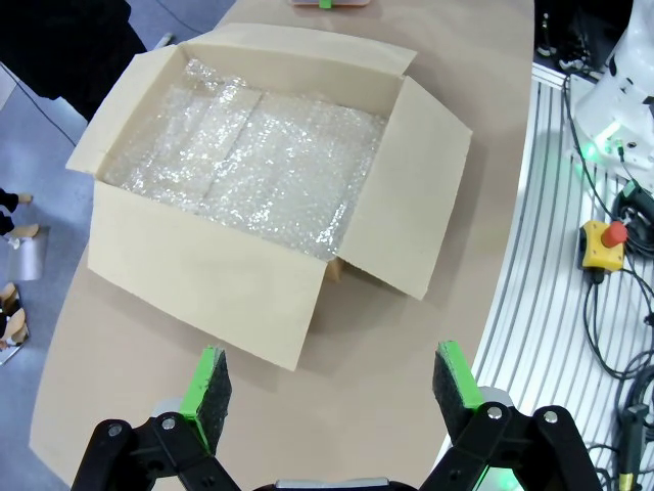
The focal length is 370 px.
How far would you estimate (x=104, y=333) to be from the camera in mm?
471

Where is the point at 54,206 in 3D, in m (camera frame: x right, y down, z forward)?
(-1.533, -0.254, 1.690)

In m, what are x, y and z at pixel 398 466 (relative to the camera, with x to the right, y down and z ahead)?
(0.086, 0.258, 0.387)

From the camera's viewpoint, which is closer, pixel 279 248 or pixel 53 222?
pixel 279 248

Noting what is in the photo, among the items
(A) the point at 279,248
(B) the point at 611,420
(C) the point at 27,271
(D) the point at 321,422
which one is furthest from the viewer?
(C) the point at 27,271

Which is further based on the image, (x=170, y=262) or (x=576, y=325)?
(x=576, y=325)

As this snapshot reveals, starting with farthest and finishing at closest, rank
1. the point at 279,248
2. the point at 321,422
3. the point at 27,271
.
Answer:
the point at 27,271 > the point at 321,422 > the point at 279,248

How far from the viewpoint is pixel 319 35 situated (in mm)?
509

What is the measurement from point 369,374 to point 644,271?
1.985 ft

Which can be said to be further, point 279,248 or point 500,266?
point 500,266

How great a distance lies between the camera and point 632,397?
47.3cm

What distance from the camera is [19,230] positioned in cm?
160.7

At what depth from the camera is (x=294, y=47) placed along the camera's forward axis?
46.0 centimetres

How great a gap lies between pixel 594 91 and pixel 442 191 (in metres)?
0.512

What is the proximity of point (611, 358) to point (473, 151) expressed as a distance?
1.481 ft

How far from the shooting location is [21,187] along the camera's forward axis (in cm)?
177.3

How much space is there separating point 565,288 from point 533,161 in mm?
254

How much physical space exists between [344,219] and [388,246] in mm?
99

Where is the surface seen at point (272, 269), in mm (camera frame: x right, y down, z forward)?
(-56, 19, 379)

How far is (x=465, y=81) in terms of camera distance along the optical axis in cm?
52.3

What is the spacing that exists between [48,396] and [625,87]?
1.132 m

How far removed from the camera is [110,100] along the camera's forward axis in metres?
0.498

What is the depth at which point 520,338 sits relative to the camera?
54.5cm
